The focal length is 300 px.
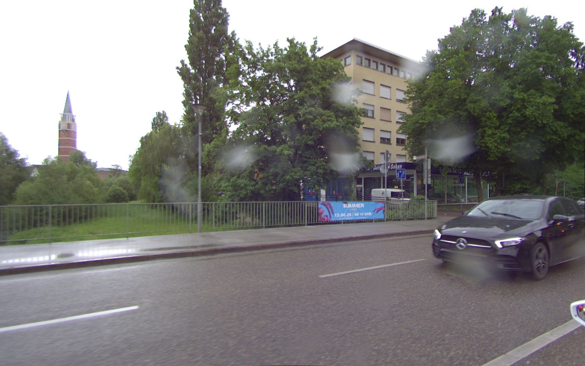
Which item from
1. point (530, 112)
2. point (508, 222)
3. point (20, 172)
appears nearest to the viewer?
point (508, 222)

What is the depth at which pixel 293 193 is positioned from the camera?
85.9 ft

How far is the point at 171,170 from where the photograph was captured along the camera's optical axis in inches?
1967

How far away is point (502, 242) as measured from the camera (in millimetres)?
5581

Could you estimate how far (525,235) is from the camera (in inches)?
213

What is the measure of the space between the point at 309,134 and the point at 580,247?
1589cm

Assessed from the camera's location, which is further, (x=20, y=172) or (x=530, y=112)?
(x=20, y=172)

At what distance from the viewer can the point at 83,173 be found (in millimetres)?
48811

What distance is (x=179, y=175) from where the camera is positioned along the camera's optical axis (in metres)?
46.7

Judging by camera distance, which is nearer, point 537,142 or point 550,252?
point 550,252

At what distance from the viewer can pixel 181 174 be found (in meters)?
47.1

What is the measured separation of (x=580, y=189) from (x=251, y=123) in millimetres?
51340

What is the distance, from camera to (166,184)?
4801 centimetres

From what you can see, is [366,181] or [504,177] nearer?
[504,177]

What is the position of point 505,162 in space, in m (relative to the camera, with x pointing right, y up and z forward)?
(17.95, 1.90, 25.62)

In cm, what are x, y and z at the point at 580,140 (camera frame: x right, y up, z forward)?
(1998, 299, 2097)

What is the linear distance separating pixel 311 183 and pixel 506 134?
13.6 meters

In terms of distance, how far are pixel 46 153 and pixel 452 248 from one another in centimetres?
5753

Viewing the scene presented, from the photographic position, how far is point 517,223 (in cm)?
545

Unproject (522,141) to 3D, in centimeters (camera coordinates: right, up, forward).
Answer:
(1543, 281, 2028)

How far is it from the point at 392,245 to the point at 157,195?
67206 millimetres

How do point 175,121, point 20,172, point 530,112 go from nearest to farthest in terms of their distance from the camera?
1. point 530,112
2. point 175,121
3. point 20,172

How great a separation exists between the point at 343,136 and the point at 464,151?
1055 centimetres
